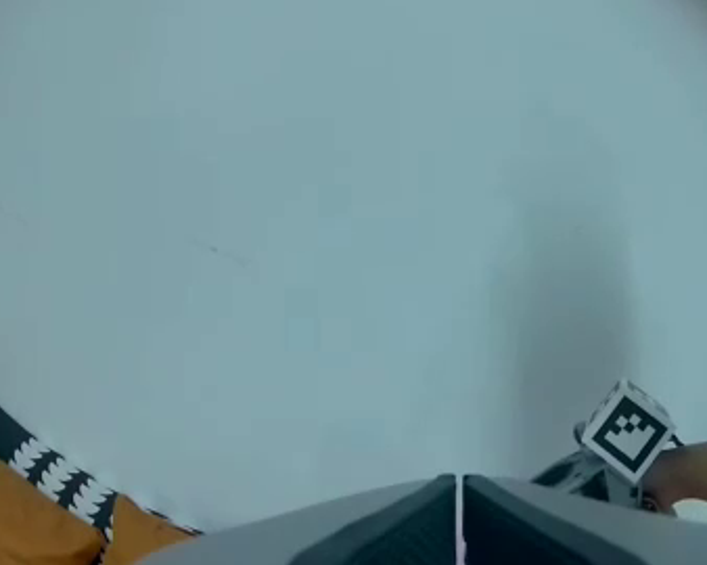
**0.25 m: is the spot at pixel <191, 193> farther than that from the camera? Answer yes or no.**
Yes

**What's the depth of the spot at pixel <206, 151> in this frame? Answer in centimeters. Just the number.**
43.7

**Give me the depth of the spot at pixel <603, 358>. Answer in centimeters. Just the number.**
37.3

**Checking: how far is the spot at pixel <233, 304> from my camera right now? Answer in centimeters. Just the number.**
41.3

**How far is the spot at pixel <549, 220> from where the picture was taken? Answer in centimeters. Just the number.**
40.2

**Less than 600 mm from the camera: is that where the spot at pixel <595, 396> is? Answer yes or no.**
Yes

